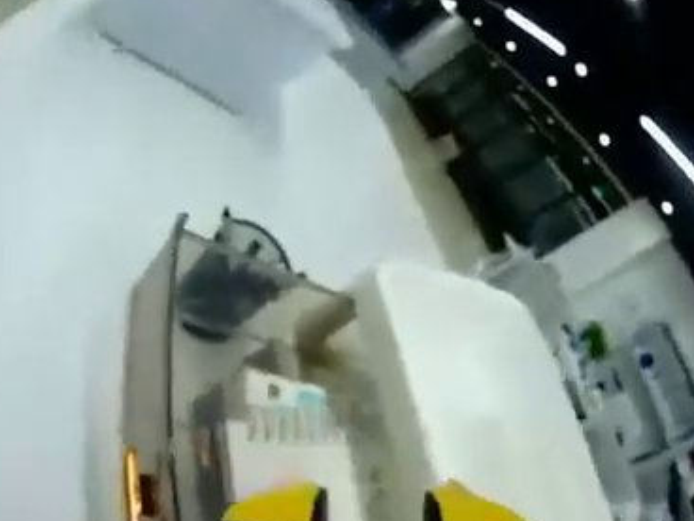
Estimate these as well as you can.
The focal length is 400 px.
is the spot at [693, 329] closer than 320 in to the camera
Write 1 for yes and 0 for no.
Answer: 1
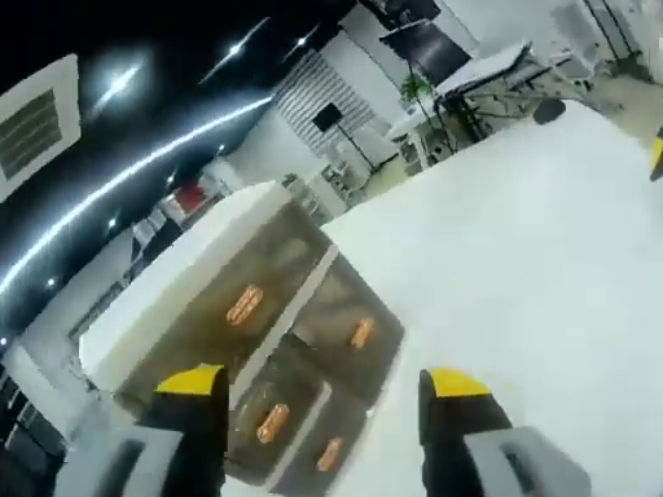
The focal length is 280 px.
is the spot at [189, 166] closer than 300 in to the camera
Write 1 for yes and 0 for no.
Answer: 1
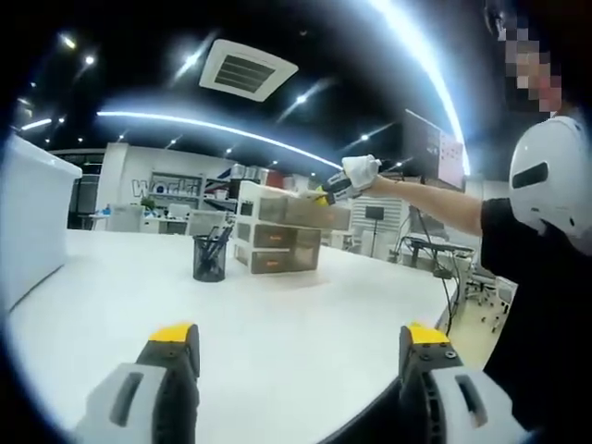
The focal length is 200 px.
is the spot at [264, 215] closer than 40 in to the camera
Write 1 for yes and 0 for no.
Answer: 1
